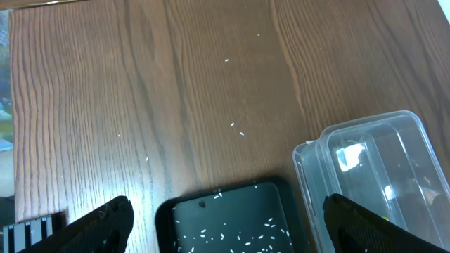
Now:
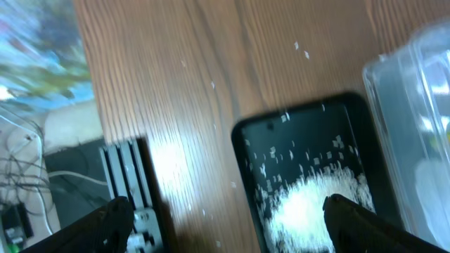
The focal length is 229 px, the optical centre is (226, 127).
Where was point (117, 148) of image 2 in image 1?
[26, 225]
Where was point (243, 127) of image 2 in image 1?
[174, 204]
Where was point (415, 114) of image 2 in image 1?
hidden
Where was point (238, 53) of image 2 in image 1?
[175, 128]
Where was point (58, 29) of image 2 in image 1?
[2, 78]
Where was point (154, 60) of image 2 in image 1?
[88, 129]
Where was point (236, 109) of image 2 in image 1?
[169, 184]
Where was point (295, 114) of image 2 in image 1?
[228, 192]
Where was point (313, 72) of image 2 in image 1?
[247, 151]
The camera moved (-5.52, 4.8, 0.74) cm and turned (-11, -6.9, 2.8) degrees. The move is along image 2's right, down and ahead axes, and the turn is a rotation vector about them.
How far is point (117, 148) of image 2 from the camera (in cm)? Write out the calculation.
In image 1: (26, 225)
Lens distortion: small
With the camera's turn undone = (26, 225) rotated by (11, 6.9, -2.8) degrees = (83, 178)
Disparity in x = 83 − 117 = -34 px
Pixels from centre = 83 − 226 = -143 px
Depth = (focal length × move right − pixels from centre × move ahead) / disparity = (229 × (-5.52) − (-143) × 0.74) / (-34) = (-1264.08 − (-105.82)) / (-34) = -1158.26 / (-34) = 34.1 cm
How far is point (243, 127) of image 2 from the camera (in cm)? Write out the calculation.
In image 1: (174, 204)
Lens distortion: small
With the camera's turn undone = (174, 204) rotated by (11, 6.9, -2.8) degrees = (207, 158)
Disparity in x = 207 − 243 = -36 px
Pixels from centre = 207 − 226 = -19 px
Depth = (focal length × move right − pixels from centre × move ahead) / disparity = (229 × (-5.52) − (-19) × 0.74) / (-36) = (-1264.08 − (-14.06)) / (-36) = -1250.02 / (-36) = 34.7 cm
